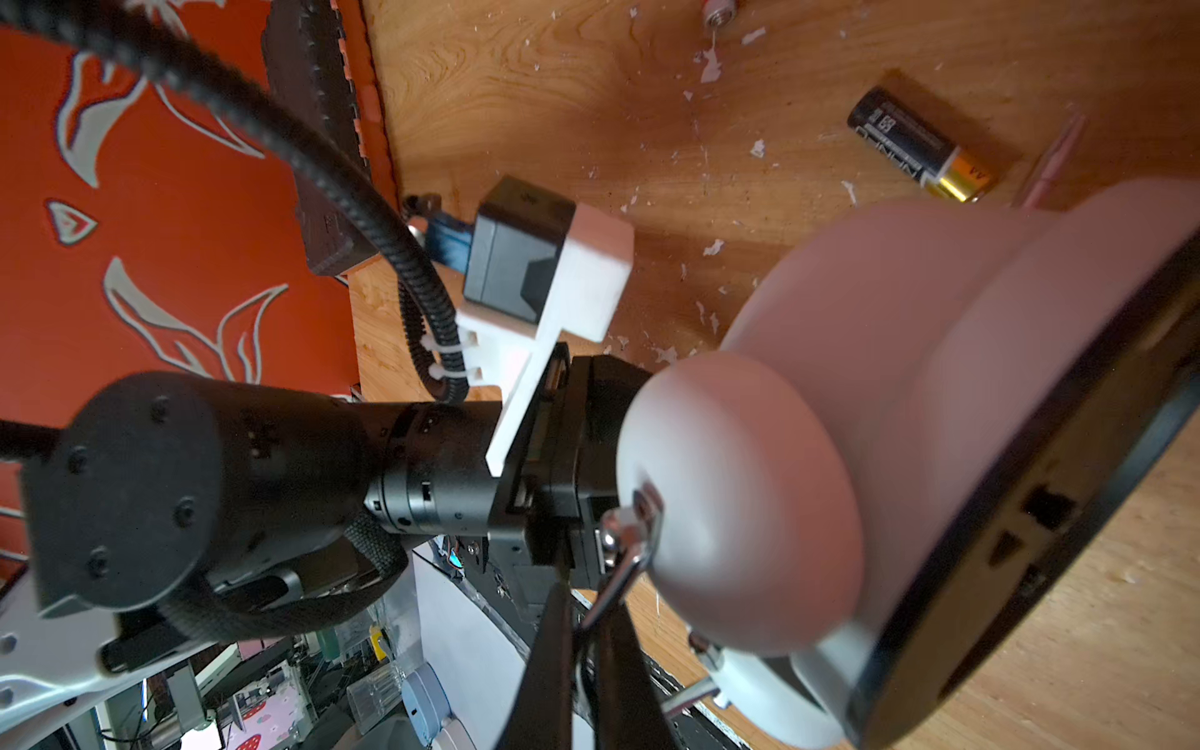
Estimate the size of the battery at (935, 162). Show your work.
Real size ≈ 4.9 cm
Edges: (858, 103), (980, 196)
Apparent size = √((980 − 858)² + (196 − 103)²) = 153 px
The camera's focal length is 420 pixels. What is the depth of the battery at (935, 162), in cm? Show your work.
Depth = focal length × real size / apparent size = 420 × 4.9 / 153 = 13.5 cm
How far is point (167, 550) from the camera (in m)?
0.117
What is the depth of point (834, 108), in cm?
16.5
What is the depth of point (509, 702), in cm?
48.0
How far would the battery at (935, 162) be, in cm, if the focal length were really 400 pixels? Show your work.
Depth = focal length × real size / apparent size = 400 × 4.9 / 153 = 12.8 cm
